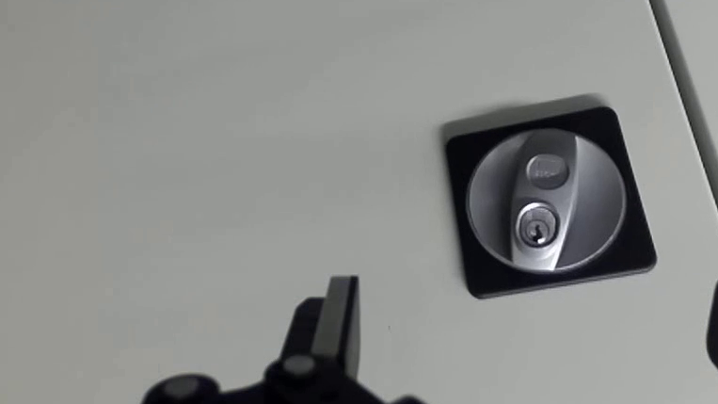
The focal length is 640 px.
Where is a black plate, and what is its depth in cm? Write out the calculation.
Location: (632, 247)
Endpoints: (453, 211), (635, 180)
Size in pixels = √((635 - 453)² + (211 - 180)²) = 185 px
Real size ≈ 8.8 cm
Depth = focal length · real size / size in pixels = 640 · 8.8 / 185 = 30.4 cm
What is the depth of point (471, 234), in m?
0.314
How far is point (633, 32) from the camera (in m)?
0.339
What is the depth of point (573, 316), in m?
0.294
